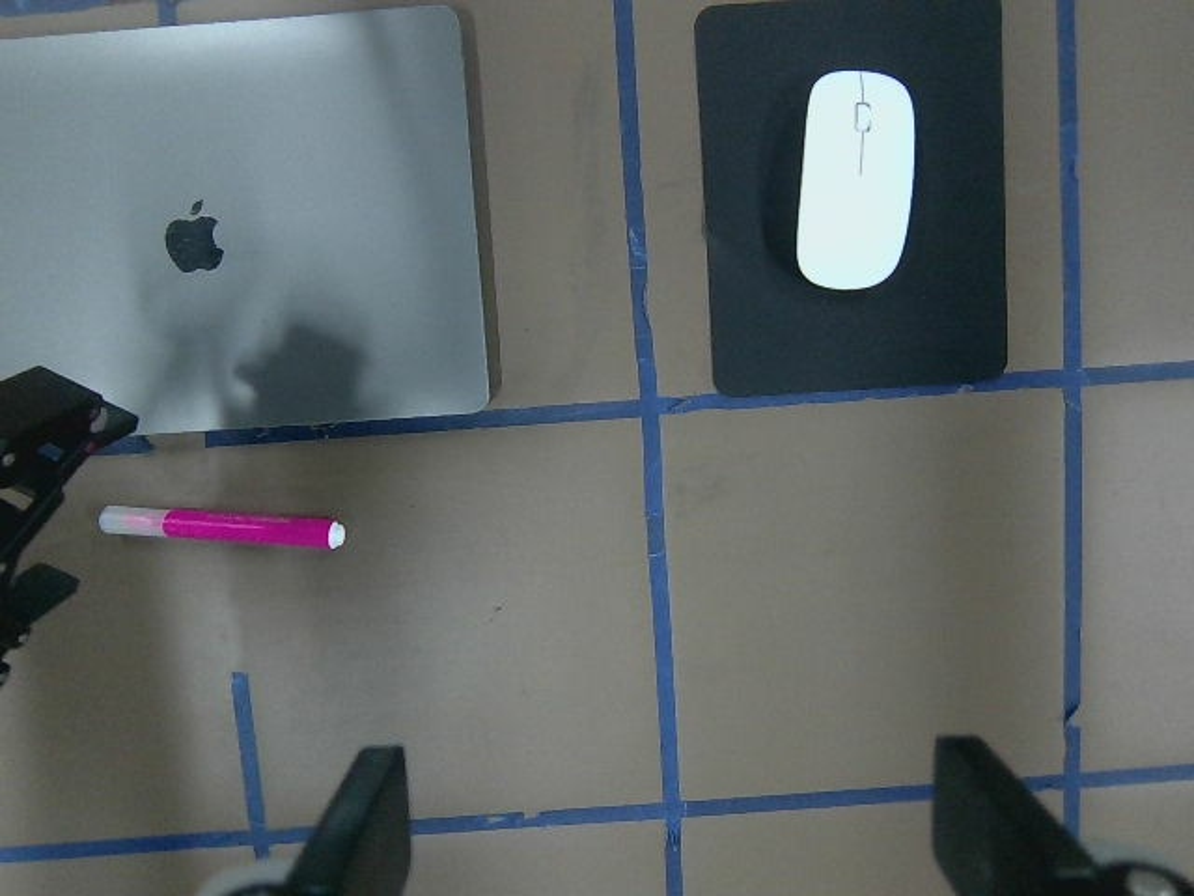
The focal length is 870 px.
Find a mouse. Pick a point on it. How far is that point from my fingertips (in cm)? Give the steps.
Where the fingertips would meet: at (665, 763), depth ≈ 16.0 cm
Mouse: at (860, 126), depth ≈ 44.3 cm
Forward = object depth - fingertip depth = 44.3 - 16.0 = 28.3 cm
Right of the fingertips ≈ 12.2 cm
Down from the fingertips ≈ -22.4 cm
Total distance = √(forward² + right² + down²) = √(28.3² + 12.2² + (-22.4)²) = 38.1 cm
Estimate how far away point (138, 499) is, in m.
0.482
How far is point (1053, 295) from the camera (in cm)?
47.3
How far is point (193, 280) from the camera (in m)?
0.461
